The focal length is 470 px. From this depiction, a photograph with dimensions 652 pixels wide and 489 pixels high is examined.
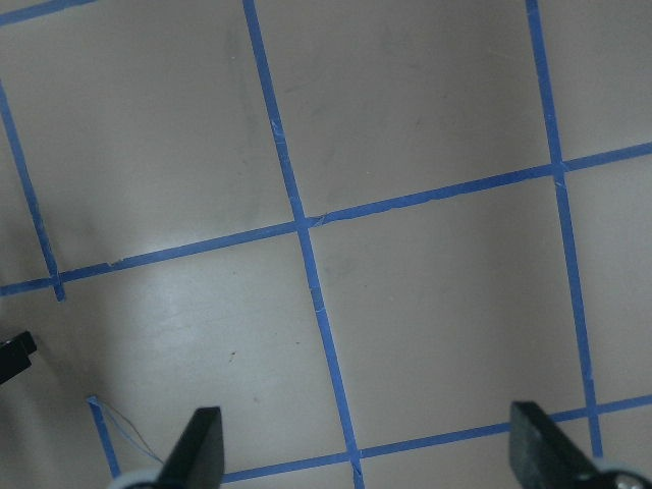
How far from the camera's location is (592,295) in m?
0.445

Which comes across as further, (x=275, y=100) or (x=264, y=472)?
(x=264, y=472)

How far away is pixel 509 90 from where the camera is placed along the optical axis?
418 millimetres

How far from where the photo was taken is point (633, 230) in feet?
1.425

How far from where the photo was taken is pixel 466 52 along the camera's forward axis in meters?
0.414

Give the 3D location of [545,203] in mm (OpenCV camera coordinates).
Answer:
(199, -38, 433)

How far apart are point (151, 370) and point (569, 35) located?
49.7 cm

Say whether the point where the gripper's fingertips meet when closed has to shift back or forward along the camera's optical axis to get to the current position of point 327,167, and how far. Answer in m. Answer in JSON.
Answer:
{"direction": "forward", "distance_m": 0.274}

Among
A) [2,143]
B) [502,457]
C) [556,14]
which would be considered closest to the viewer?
[556,14]

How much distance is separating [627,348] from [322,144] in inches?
13.78

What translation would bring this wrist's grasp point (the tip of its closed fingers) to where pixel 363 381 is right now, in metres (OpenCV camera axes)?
(0.023, 0.078, 0.308)

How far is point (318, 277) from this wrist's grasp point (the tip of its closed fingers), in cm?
29.4

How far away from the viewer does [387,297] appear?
1.486 feet

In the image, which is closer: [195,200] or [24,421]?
[195,200]

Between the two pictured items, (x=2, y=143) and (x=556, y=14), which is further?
(x=2, y=143)

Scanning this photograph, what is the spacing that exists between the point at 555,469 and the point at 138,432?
467mm

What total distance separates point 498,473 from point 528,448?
1.332 ft

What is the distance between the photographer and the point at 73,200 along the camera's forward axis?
44.7cm

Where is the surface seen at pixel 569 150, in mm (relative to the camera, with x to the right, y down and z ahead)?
(217, -85, 424)

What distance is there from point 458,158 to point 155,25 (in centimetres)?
29.5

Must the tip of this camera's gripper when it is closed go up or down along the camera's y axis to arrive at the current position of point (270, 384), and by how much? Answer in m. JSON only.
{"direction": "down", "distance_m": 0.082}

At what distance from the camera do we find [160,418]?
48.1 centimetres

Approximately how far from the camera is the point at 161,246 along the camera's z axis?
45.2 centimetres

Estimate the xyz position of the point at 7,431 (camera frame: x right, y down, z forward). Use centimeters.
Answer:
(-33.4, 19.5, 49.0)

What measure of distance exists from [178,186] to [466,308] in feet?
0.964

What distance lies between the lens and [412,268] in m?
0.447

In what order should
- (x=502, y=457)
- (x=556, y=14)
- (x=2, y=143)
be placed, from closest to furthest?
(x=556, y=14)
(x=2, y=143)
(x=502, y=457)
